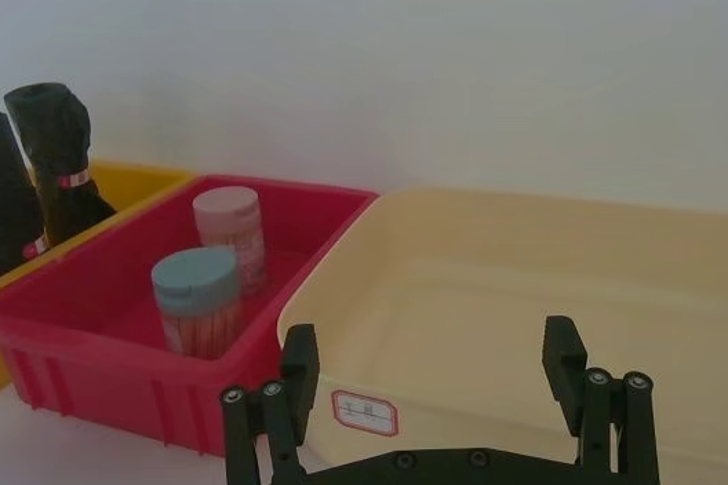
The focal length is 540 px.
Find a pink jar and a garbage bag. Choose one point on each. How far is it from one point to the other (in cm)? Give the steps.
Pink jar: pixel (228, 211), depth ≈ 40.7 cm
Garbage bag: pixel (50, 116), depth ≈ 41.2 cm
Offset in the image plane ≈ 15.8 cm
Depth offset = 41.2 - 40.7 = 0.5 cm
Distance = √(offset in the image plane² + depth offset²) = √(15.8² + 0.5²) = 15.8 cm
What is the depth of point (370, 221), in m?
0.425
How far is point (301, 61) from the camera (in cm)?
45.8
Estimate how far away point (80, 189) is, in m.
0.449
